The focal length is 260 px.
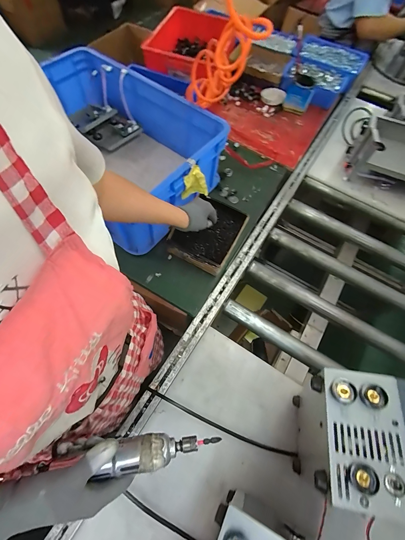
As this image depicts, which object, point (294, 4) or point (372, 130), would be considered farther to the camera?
point (294, 4)

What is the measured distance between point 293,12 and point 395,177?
5.089 ft

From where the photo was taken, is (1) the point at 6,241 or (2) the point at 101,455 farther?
(2) the point at 101,455

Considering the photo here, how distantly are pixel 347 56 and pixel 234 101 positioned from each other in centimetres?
58.9

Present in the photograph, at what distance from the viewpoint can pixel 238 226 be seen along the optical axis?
29.60 inches

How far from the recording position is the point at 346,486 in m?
0.31

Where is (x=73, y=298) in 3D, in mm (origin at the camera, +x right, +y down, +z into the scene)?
(-116, 26, 232)

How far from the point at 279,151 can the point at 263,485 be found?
38.57 inches

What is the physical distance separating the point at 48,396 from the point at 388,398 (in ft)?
1.31

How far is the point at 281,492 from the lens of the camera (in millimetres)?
510

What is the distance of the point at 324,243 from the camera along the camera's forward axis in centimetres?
114.5

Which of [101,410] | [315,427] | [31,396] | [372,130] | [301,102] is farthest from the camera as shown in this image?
[301,102]

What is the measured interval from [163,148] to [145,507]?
96.5 centimetres

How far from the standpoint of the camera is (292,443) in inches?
21.64

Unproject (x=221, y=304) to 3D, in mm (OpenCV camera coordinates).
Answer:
(50, 95, 700)

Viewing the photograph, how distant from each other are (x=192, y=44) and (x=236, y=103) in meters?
0.39

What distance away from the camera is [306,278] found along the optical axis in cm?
112.1

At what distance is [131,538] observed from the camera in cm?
47.9

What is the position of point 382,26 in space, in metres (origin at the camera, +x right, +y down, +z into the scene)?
(0.809, -1.092, 1.160)

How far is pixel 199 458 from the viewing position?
0.55 meters

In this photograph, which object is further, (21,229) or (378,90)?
(378,90)

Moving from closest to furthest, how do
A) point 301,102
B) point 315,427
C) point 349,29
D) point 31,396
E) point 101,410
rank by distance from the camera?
point 31,396 → point 101,410 → point 315,427 → point 301,102 → point 349,29

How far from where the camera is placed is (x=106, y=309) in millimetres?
268
